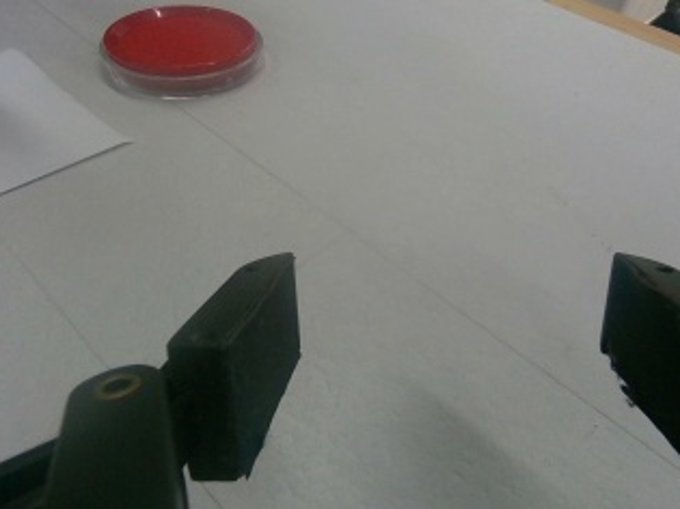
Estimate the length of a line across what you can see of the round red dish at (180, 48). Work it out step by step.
Actual size ≈ 7.5 cm
Opposite edges: (105, 57), (262, 44)
Apparent size = sqrt((262 - 105)^2 + (57 - 44)^2) = 158 px
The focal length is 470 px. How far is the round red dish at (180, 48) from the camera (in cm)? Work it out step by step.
Depth = focal length * actual size / apparent size = 470 * 7.5 / 158 = 22.3 cm
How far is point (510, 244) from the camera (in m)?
0.188
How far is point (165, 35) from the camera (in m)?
0.246
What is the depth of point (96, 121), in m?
0.211
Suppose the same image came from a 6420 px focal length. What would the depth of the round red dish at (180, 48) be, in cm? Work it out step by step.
Depth = focal length * actual size / apparent size = 6420 * 7.5 / 158 = 304.7 cm
